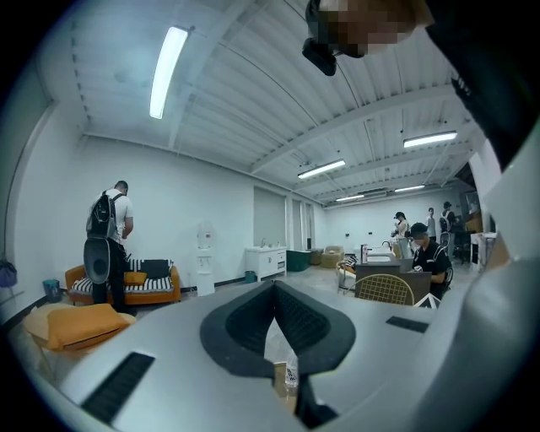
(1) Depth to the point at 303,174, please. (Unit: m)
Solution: 2.98 meters
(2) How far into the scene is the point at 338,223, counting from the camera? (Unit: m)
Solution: 5.39 meters
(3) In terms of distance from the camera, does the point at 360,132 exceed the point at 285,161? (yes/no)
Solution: No
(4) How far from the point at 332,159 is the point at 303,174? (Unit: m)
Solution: 0.85 meters
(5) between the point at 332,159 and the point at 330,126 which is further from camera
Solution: The point at 332,159
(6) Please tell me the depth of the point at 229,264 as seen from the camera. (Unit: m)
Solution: 2.69 meters
